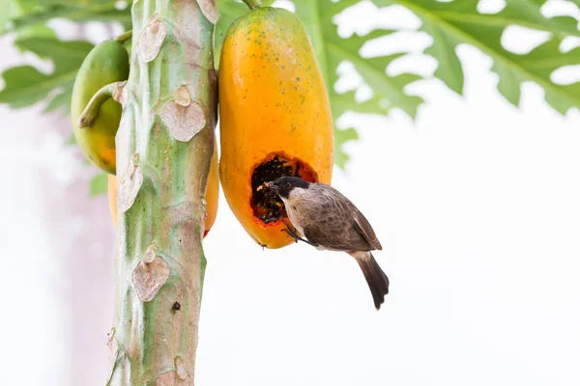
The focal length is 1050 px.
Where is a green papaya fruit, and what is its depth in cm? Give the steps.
Pixel: (109, 111)
Opposite edges: (96, 165), (103, 41)
Size in the image = √((103 - 96)² + (165 - 41)²) = 124 px
Actual size ≈ 15.8 cm
Depth = focal length · actual size / size in the image = 1050 · 15.8 / 124 = 133.8 cm
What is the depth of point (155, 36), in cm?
122.9
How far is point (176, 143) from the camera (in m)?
1.181
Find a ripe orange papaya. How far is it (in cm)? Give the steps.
Pixel: (271, 117)
Opposite edges: (269, 246), (273, 9)
Size in the image = √((273 - 269)² + (246 - 9)²) = 237 px
Actual size ≈ 28.9 cm
Depth = focal length · actual size / size in the image = 1050 · 28.9 / 237 = 128.0 cm
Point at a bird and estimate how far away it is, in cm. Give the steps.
Pixel: (332, 226)
Opposite edges: (279, 178), (388, 281)
Size in the image = √((388 - 279)² + (281 - 178)²) = 150 px
Actual size ≈ 17.3 cm
Depth = focal length · actual size / size in the image = 1050 · 17.3 / 150 = 121.1 cm
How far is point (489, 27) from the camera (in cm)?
159.0
